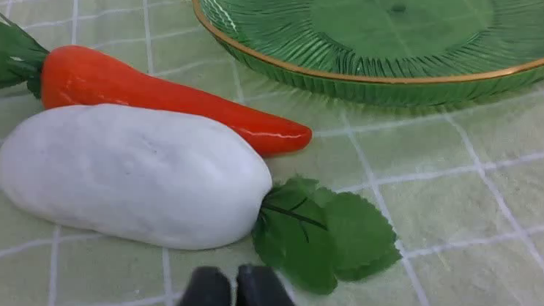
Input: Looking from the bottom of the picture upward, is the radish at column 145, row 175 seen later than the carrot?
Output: no
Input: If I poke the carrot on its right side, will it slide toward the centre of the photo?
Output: no
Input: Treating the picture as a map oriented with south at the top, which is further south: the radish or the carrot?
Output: the carrot
